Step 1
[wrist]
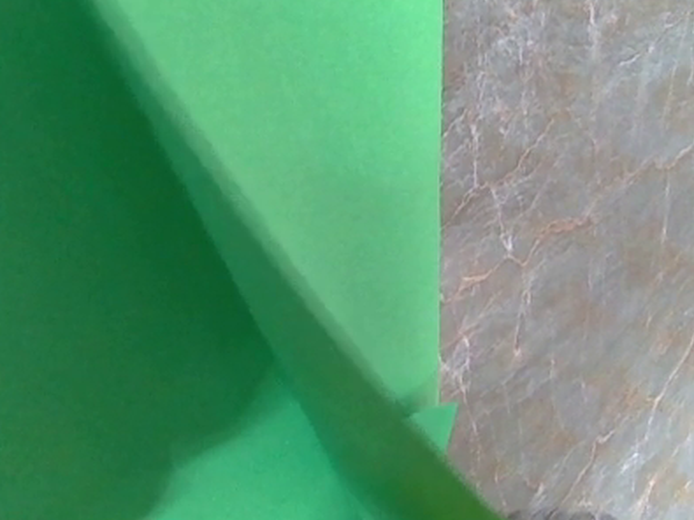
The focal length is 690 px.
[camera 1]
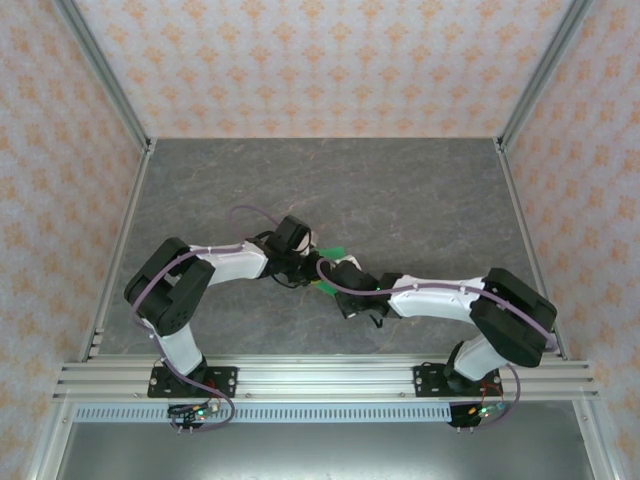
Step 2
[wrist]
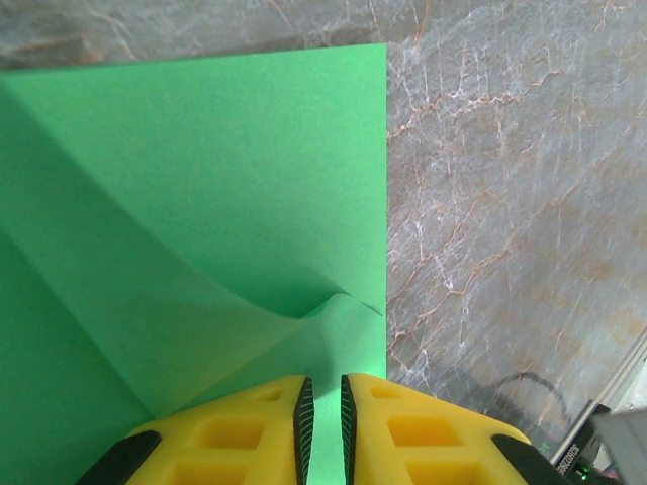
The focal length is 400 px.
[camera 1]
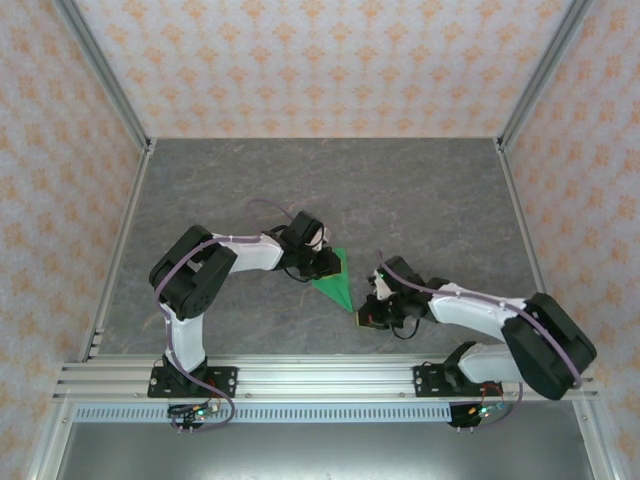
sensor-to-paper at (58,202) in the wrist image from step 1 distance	3 inches
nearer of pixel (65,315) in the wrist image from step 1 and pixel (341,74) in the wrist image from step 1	pixel (65,315) in the wrist image from step 1
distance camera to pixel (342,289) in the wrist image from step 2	4 inches
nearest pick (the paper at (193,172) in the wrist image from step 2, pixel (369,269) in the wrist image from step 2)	the paper at (193,172) in the wrist image from step 2
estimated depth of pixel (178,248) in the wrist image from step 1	4 inches
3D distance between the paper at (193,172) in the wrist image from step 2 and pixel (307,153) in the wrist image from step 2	1 inch
